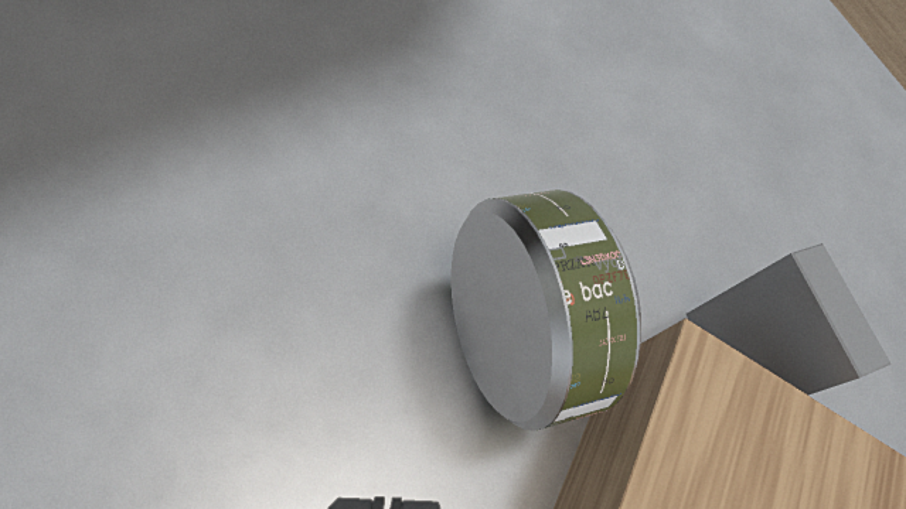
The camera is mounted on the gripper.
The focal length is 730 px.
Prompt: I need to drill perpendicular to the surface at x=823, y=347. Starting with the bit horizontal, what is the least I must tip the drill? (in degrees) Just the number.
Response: 0

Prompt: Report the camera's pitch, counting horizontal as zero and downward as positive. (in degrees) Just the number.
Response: 60

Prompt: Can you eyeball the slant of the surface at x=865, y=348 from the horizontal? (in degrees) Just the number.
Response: 0

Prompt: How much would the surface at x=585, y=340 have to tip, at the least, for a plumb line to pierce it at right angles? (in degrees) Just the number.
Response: 34

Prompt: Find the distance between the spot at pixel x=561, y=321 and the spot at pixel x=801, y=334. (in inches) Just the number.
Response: 5

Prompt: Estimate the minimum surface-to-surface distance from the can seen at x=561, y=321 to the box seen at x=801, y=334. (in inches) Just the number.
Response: 3

